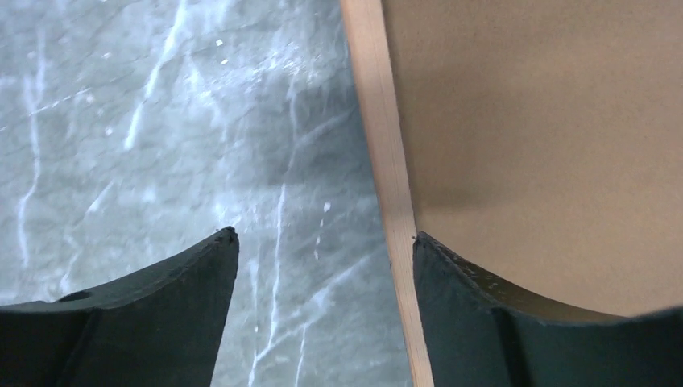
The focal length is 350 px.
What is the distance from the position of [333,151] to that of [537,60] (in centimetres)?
9.5

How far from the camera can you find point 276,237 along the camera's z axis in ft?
0.616

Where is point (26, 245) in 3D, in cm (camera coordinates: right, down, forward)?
(-17.6, 2.8, 19.3)

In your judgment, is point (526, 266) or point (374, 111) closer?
point (374, 111)

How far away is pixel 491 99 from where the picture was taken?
148 mm

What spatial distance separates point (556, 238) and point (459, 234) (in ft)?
0.161

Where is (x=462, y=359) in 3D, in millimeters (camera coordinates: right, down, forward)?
(31, 42, 88)

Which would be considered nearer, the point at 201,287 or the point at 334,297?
the point at 201,287

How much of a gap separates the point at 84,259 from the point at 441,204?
20.0 centimetres

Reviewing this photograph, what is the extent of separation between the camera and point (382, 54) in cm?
14.2

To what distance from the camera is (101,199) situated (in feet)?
0.594

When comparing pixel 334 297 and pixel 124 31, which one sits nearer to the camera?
pixel 124 31

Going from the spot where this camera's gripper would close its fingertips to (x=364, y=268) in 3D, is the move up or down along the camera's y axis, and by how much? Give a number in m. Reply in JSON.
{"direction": "down", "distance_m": 0.024}

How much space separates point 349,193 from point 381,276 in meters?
0.055

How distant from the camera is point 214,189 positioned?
0.177 m

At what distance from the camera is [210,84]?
0.513ft

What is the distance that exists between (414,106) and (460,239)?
0.071 meters

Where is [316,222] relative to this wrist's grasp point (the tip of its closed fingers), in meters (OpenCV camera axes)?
(-0.007, -0.003, 0.034)

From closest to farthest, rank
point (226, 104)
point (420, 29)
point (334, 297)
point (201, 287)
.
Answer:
point (201, 287) → point (420, 29) → point (226, 104) → point (334, 297)

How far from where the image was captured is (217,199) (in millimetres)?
180

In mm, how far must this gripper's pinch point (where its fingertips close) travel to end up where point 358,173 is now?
39

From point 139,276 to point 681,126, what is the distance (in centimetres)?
21.7

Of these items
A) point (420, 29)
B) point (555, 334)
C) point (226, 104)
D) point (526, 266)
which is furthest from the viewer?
point (526, 266)

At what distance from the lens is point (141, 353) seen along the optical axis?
0.247ft

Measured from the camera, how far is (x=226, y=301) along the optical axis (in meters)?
0.131

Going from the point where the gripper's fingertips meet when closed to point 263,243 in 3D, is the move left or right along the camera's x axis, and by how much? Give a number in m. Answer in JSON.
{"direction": "left", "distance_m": 0.036}

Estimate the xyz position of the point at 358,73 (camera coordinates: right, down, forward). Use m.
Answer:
(0.008, -0.052, 0.147)
